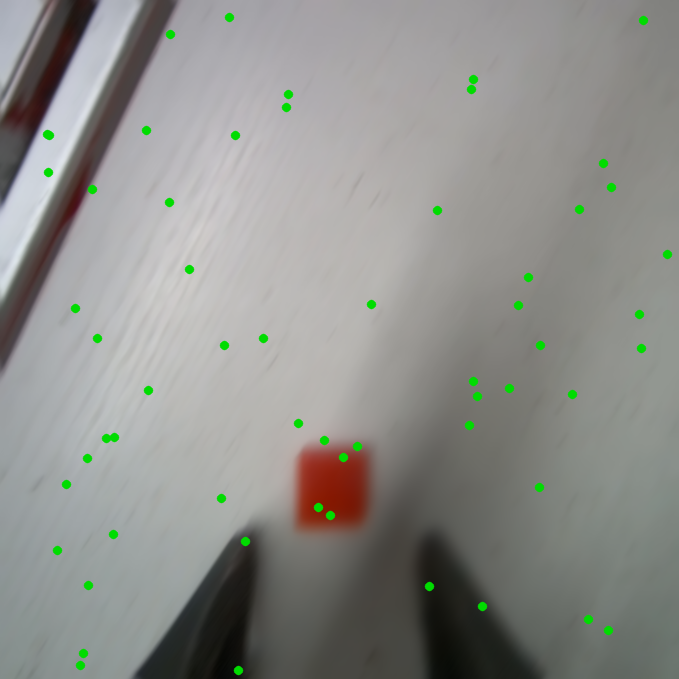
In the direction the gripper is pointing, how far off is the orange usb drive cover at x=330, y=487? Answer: 0.8 cm
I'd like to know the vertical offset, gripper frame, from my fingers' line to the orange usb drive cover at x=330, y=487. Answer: Up: 1.3 cm
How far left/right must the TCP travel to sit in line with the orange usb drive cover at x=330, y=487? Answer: Left: 0.2 cm
